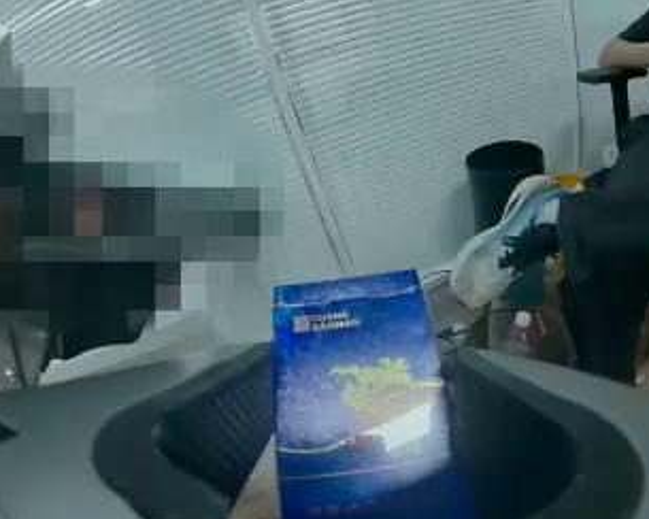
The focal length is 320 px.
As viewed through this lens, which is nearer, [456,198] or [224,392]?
[224,392]

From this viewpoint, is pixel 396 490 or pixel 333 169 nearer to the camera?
pixel 396 490

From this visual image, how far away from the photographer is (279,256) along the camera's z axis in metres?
1.03

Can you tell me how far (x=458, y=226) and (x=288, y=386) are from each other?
44.28 inches

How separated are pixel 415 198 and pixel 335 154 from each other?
31.8 cm

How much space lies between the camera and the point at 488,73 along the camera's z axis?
0.80 m

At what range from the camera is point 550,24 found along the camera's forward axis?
726 millimetres

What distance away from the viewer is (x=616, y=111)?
58.3cm

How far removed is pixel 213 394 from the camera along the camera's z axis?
0.08m

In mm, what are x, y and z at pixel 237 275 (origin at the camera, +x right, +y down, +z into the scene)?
(-280, 55, 1044)

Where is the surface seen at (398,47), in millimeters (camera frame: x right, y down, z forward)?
(193, -572, 732)

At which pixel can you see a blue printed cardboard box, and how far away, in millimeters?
[358,449], 93 millimeters

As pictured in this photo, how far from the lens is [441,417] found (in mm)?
93

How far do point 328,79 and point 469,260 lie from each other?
23.08 inches

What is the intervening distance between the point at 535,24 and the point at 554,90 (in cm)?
25.8

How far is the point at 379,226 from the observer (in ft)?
3.40

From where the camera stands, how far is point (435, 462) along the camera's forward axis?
8.7 centimetres

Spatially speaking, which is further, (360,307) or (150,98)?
(150,98)
